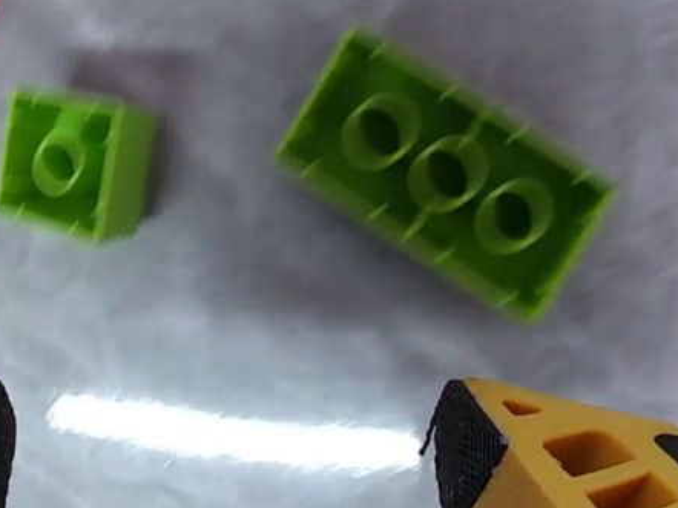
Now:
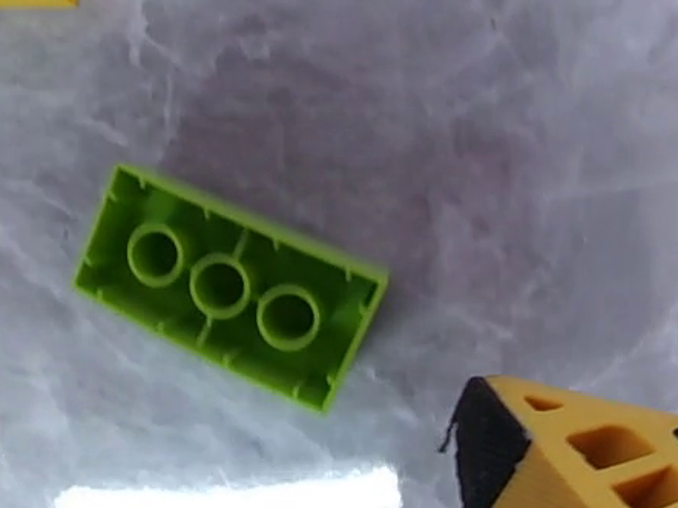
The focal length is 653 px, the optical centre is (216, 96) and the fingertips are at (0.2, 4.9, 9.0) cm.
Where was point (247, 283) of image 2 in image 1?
[470, 177]
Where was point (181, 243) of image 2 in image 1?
[405, 126]
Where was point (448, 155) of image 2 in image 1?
[652, 83]
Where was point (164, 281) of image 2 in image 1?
[378, 166]
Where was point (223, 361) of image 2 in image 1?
[432, 260]
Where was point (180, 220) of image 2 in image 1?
[407, 101]
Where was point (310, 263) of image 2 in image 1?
[540, 164]
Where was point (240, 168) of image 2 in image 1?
[454, 57]
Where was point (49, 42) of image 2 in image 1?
out of view
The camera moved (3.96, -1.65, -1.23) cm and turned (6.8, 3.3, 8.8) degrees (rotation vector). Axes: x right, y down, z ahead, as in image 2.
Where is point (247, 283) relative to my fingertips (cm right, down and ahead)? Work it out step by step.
Match in image 1: (470, 177)
Lens distortion: too large to triangulate
Estimated depth ~ 12.9 cm
Right of the camera = (x - centre x) * depth / focal length = (247 - 216) * 12.9 / 653 = 0.6 cm
Down from the camera = (y - centre y) * depth / focal length = (283 - 96) * 12.9 / 653 = 3.7 cm
From the fingertips = (right, down, depth) - fingertips = (0.6, 3.7, 12.9) - (0.2, 4.9, 9.0) = (0.4, -1.2, 3.9) cm
Between the fingers? no
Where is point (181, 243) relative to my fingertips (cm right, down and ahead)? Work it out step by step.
Match in image 1: (405, 126)
Lens distortion: small
Without the rotation = (405, 126) rotated by (-6.8, -3.3, -8.8) degrees = (375, 177)
Parallax in x = 375 - 181 = 194 px
Pixels from centre = 375 - 216 = 159 px
Depth = (focal length * move right - pixels from centre * move ahead) / parallax = (653 * 3.96 - 159 * (-1.23)) / 194 = (2585.88 - (-195.57)) / 194 = 2781.45 / 194 = 14.3 cm
Right of the camera = (x - centre x) * depth / focal length = (181 - 216) * 14.3 / 653 = -0.8 cm
Down from the camera = (y - centre y) * depth / focal length = (243 - 96) * 14.3 / 653 = 3.2 cm
From the fingertips = (right, down, depth) - fingertips = (-0.8, 3.2, 14.3) - (0.2, 4.9, 9.0) = (-1.0, -1.7, 5.3) cm
Between the fingers? no
